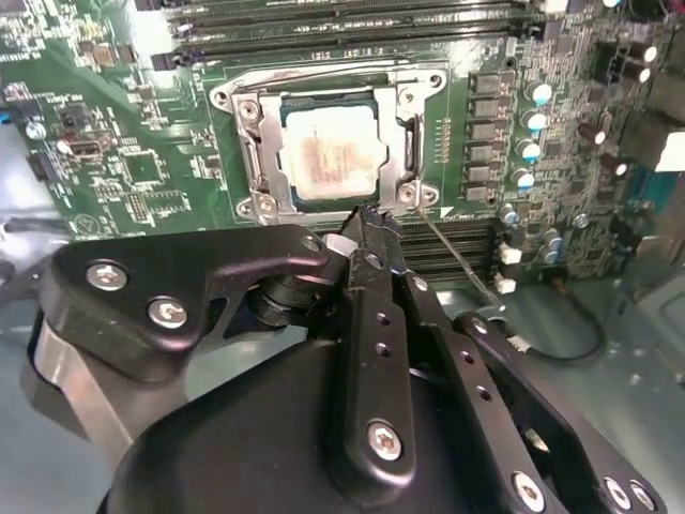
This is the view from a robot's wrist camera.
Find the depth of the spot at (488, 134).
~7.5in
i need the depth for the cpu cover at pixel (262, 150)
~7.6in
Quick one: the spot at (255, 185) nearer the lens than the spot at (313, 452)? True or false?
false
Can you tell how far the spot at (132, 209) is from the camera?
~8.5in
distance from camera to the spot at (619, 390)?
~7.4in
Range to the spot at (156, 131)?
~7.6in
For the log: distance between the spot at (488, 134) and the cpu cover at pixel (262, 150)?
~4.0in
